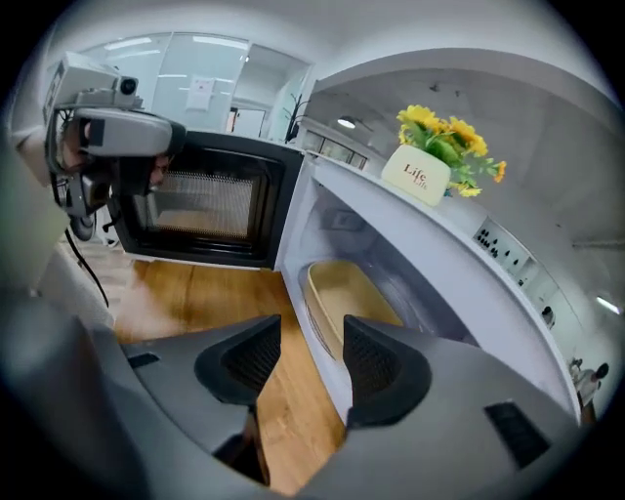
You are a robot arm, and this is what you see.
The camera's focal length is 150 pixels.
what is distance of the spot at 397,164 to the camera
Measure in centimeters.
about 21 cm
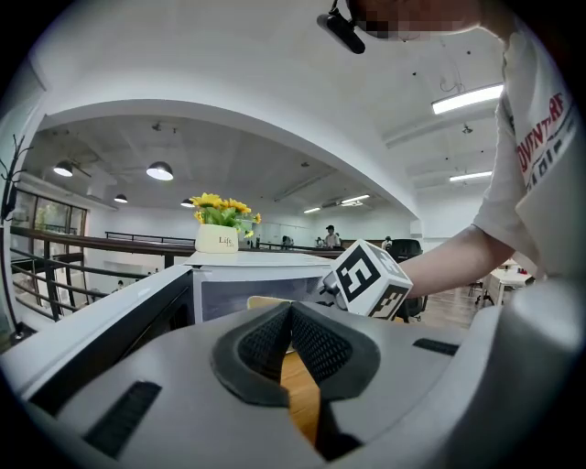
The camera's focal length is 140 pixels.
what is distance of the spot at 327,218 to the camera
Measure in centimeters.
about 588 cm
